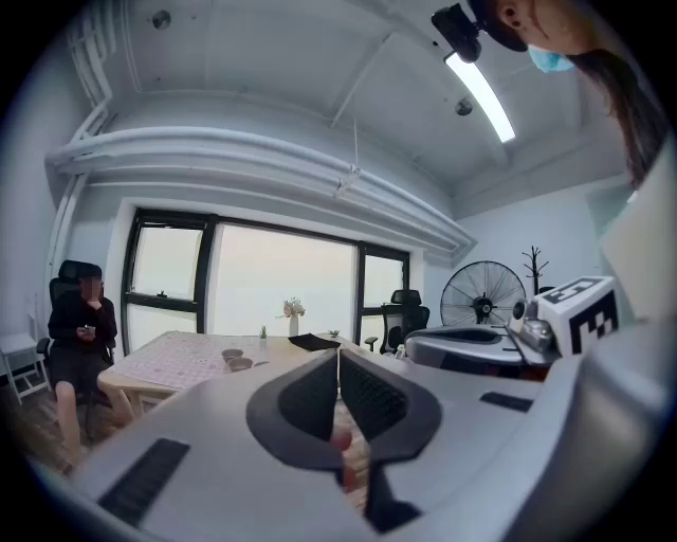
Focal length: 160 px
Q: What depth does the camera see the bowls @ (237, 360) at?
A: 64 cm
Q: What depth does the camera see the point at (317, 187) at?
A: 129 cm
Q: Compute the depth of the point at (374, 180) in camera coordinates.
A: 119 cm
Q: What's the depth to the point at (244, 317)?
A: 144 cm
